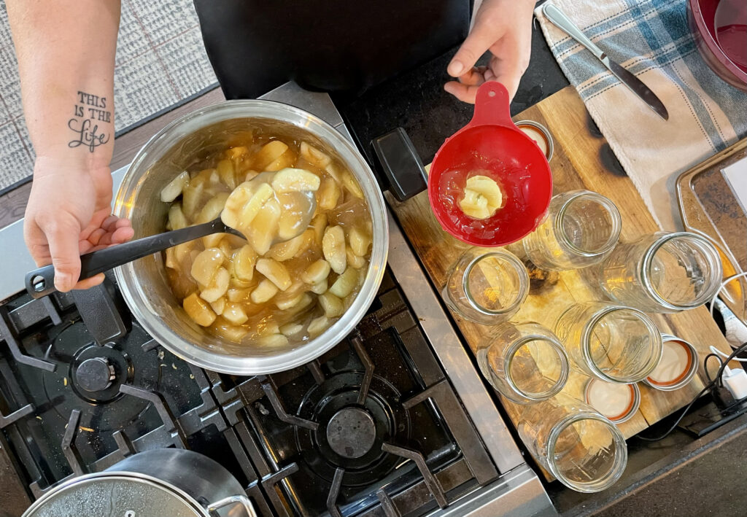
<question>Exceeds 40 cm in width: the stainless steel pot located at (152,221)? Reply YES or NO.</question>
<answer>NO</answer>
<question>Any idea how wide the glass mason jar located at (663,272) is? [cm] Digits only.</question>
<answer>9.0</answer>
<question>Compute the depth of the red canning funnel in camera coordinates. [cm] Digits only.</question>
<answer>74.3</answer>
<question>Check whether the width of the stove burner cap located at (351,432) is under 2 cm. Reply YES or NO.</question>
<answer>NO</answer>
